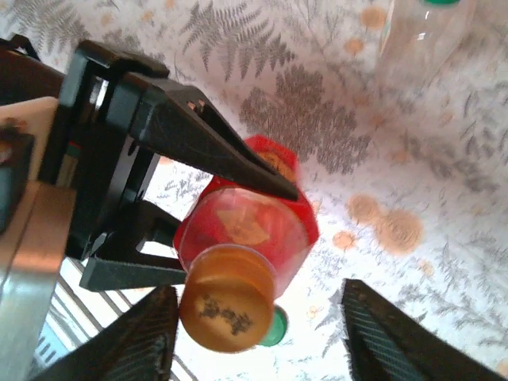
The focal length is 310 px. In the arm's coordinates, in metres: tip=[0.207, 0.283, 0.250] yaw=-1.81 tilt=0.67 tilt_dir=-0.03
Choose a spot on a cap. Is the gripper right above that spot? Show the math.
Cap: at (226, 305)
Where the gripper would land: (261, 296)
Error right in the image ≈ -0.009 m
Error up in the image ≈ -0.001 m
Image right, in the arm's axes = (cos(yaw), sin(yaw)) = (cos(-1.81), sin(-1.81)) = (-0.237, -0.972)
Image up, in the arm's axes = (-sin(yaw), cos(yaw)) = (0.972, -0.237)
Move = error right × image right + error up × image up = -0.009 × (-0.237, -0.972) + (-0.001) × (0.972, -0.237) = (0.001, 0.009) m
New position = tip + move = (0.207, 0.283) + (0.001, 0.009) = (0.208, 0.292) m
Distance to move = √(0.001² + 0.009²) = 0.009 m
Lined up (within 0.02 m)? 0.009 < 0.02, so yes
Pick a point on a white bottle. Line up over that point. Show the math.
White bottle: at (424, 31)
Where the gripper would land: (261, 296)
Error right in the image ≈ 0.114 m
Error up in the image ≈ 0.186 m
Image right, in the arm's axes = (cos(yaw), sin(yaw)) = (cos(-1.81), sin(-1.81)) = (-0.237, -0.972)
Image up, in the arm's axes = (-sin(yaw), cos(yaw)) = (0.972, -0.237)
Move = error right × image right + error up × image up = 0.114 × (-0.237, -0.972) + 0.186 × (0.972, -0.237) = (0.154, -0.155) m
New position = tip + move = (0.207, 0.283) + (0.154, -0.155) = (0.361, 0.128) m
Distance to move = √(0.154² + (-0.155)²) = 0.218 m
Lined up before the move (within 0.02 m)? 0.218 ≥ 0.02, so no
